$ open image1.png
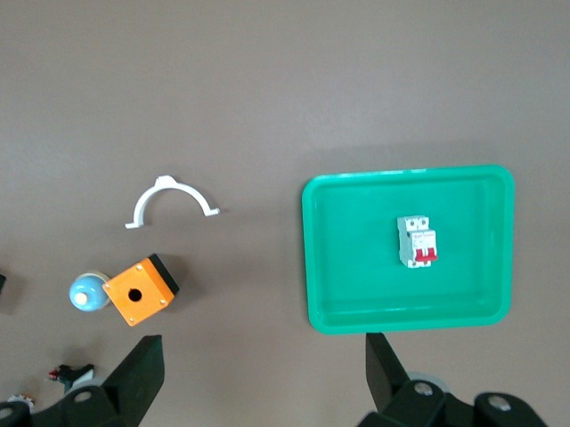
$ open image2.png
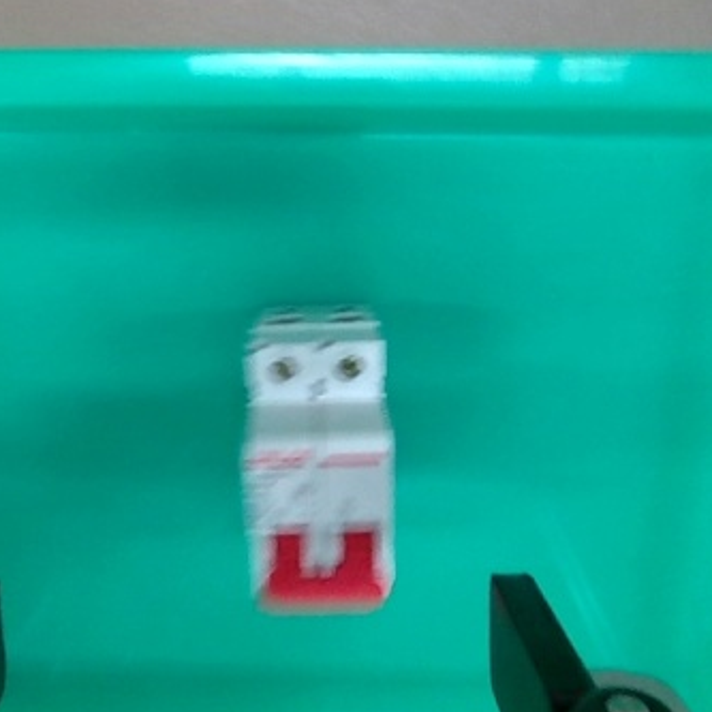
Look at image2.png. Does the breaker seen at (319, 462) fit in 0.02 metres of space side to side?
nope
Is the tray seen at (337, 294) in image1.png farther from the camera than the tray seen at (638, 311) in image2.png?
yep
